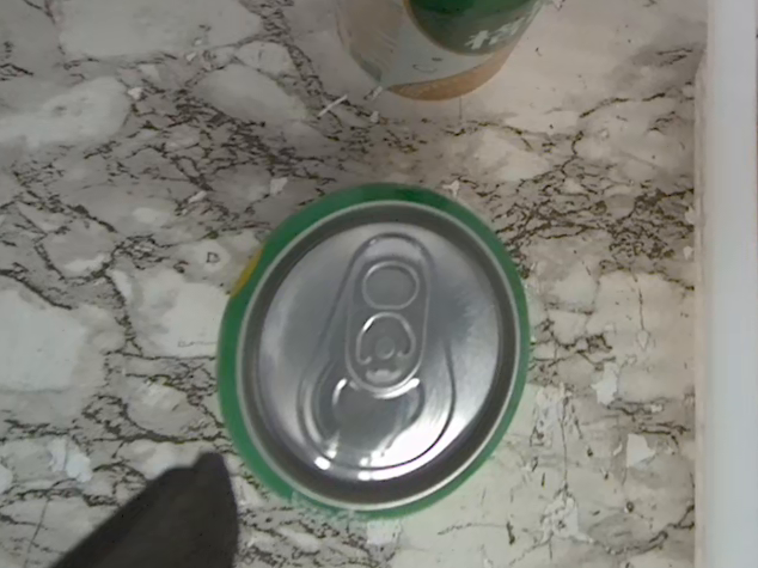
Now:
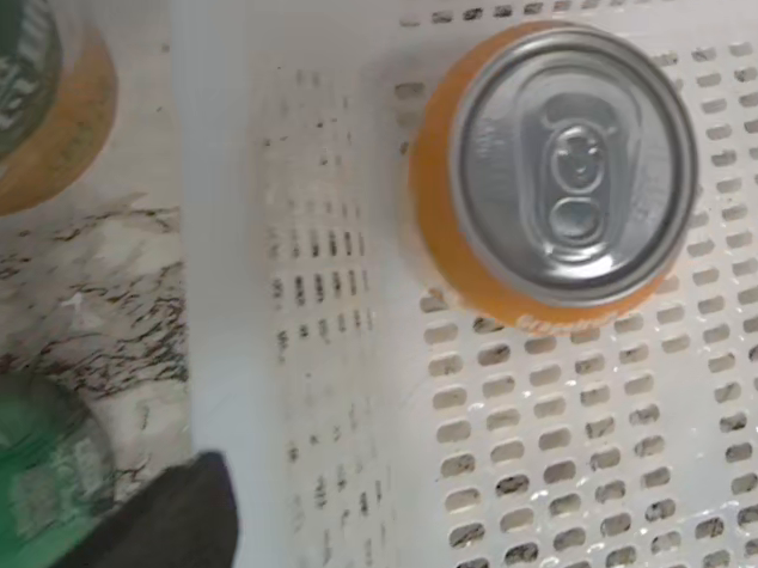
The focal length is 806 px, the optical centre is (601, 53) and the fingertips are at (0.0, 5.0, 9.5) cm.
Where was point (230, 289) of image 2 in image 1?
[743, 196]
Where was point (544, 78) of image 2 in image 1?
out of view
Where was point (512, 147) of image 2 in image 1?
out of view
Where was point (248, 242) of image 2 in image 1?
[753, 163]
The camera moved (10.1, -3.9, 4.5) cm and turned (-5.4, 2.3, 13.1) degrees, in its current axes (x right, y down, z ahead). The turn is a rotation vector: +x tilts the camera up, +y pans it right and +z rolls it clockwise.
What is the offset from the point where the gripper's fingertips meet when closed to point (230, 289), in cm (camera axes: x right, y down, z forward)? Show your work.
Match in image 1: (743, 196)
Lens distortion: small
Without the rotation = (743, 196) rotated by (5.4, -2.3, -13.1) degrees = (728, 87)
Disparity in x = 728 - 230 = 498 px
Pixels from centre = 728 - 601 = 127 px
Depth = (focal length * move right - pixels from centre * move ahead) / disparity = (806 * 10.1 - 127 * 4.5) / 498 = (8140.6 - 571.5) / 498 = 7569.1 / 498 = 15.2 cm
Right of the camera ~ -7.0 cm
Down from the camera ~ 4.2 cm
Offset = (right, down, depth) - fingertips = (-7.0, 4.2, 15.2) - (0.0, 5.0, 9.5) = (-7.0, -0.8, 5.7) cm
Between the fingers? no
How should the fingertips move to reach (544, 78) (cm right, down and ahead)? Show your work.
Match in image 1: out of view, so can't triangulate
Depth ~ 16.8 cm
Right of the camera = (x - centre x) * depth / focal length = (544 - 601) * 16.8 / 806 = -1.2 cm
Down from the camera = (y - centre y) * depth / focal length = (78 - 53) * 16.8 / 806 = 0.5 cm
Offset = (right, down, depth) - fingertips = (-1.2, 0.5, 16.8) - (0.0, 5.0, 9.5) = (-1.2, -4.5, 7.3) cm
Between the fingers? no
